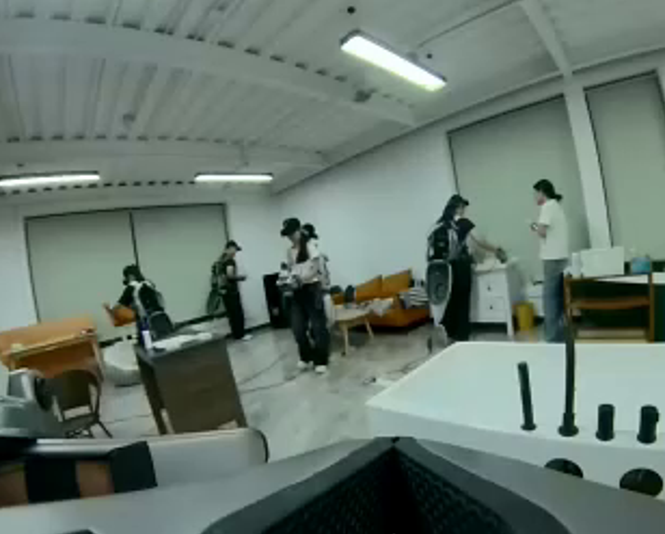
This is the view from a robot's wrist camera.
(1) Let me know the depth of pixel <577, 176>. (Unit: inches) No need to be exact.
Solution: About 109 in
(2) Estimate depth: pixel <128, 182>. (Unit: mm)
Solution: About 4861 mm
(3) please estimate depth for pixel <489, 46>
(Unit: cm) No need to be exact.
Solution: About 243 cm
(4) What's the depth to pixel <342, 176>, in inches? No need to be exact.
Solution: About 201 in
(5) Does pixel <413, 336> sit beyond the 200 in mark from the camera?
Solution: No
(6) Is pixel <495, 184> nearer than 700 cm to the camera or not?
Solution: Yes
